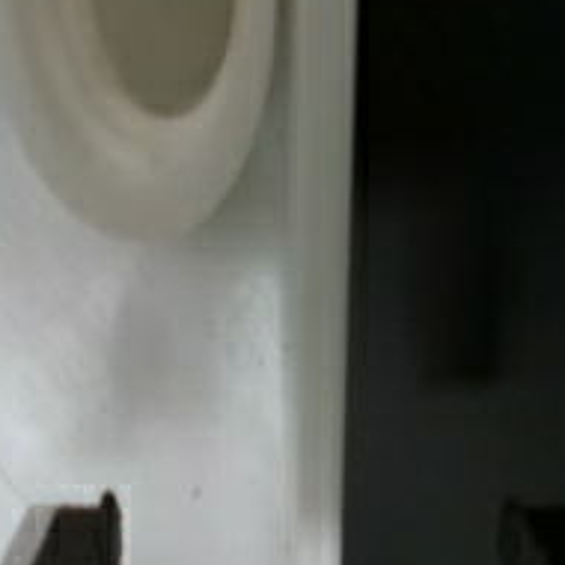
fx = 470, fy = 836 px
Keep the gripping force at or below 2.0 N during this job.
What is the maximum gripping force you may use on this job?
2.0 N
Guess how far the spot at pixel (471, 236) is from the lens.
9 cm.
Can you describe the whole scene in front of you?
The left side shows a whitish surface with a pale, rounded-rim object at the top. A light vertical strip divides it from a very dark area on the right. Dark shapes, probably my gripper's fingertips, show at the bottom.
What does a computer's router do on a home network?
It directs data between devices and the internet.
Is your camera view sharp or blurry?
Blurry
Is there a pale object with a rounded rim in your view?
Yes, there is.
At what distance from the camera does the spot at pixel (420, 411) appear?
Roughly 10 cm.
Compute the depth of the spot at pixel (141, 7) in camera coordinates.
Approximately 8 cm.
